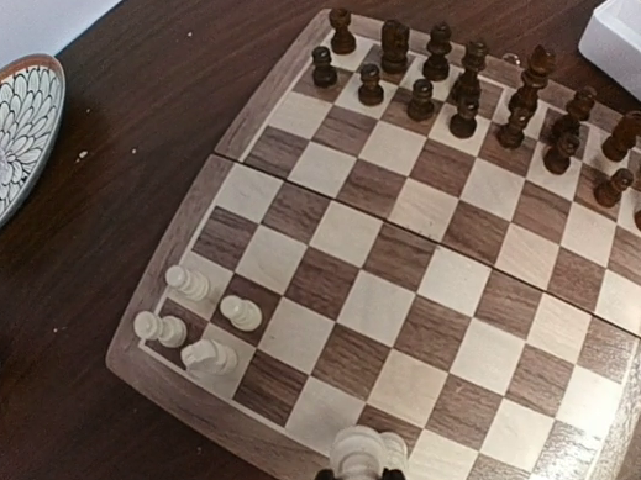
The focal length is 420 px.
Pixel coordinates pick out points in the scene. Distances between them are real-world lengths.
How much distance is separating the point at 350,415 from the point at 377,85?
0.589 ft

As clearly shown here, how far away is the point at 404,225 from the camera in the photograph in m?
0.214

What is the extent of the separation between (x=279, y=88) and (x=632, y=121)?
8.46 inches

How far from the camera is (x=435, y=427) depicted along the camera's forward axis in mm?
178

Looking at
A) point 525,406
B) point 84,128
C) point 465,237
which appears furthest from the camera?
point 84,128

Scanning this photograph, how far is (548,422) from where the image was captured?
16.8cm

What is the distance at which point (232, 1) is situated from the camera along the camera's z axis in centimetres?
34.0

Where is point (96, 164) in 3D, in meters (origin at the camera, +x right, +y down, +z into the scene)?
(-0.178, -0.062, 0.298)

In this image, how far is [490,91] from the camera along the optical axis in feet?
0.777

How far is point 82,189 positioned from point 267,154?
0.165 metres

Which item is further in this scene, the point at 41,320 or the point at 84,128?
the point at 84,128

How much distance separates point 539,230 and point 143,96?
1.013 ft

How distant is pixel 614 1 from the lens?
0.782ft

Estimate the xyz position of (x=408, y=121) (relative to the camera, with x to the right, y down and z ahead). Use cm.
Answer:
(5.1, -7.1, 23.6)

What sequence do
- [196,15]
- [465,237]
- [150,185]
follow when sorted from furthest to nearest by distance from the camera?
[196,15] > [150,185] > [465,237]

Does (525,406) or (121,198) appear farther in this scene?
(121,198)

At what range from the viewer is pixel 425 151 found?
227mm

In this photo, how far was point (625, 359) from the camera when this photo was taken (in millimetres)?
170

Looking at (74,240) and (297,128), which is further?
(74,240)

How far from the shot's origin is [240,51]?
31.2 cm

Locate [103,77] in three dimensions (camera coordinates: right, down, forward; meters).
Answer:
(-0.204, -0.154, 0.336)

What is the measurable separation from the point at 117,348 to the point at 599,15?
40.4 centimetres

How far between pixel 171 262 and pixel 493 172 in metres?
0.189
